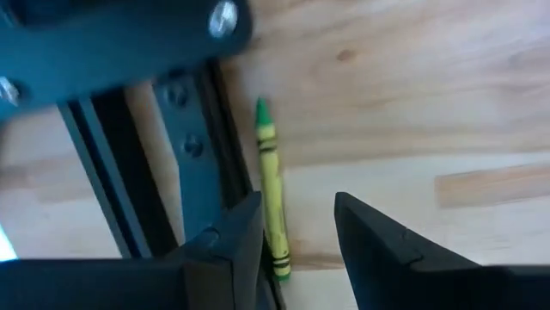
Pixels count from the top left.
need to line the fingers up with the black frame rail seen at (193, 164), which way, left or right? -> left
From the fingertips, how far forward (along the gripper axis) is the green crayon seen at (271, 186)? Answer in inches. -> 0.9 inches
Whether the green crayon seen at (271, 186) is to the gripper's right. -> nope
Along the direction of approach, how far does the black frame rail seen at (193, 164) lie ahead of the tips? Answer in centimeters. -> 0.6 centimeters
